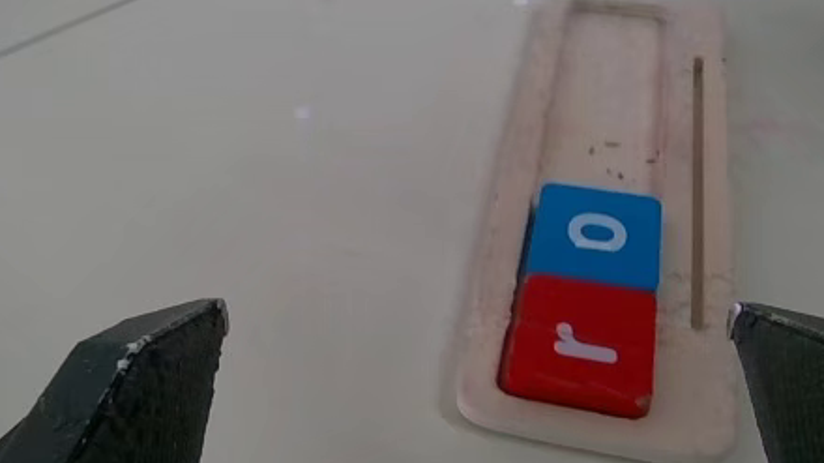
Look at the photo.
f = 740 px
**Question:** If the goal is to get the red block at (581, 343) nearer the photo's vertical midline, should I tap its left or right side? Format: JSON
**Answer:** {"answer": "right"}

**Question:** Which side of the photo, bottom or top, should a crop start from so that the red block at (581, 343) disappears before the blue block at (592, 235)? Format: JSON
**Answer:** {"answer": "bottom"}

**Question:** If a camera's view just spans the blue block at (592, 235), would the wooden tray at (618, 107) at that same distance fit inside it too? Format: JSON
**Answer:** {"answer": "no"}

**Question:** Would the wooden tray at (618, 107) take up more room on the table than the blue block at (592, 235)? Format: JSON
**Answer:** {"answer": "yes"}

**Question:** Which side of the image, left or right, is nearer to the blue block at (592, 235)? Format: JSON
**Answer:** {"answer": "right"}

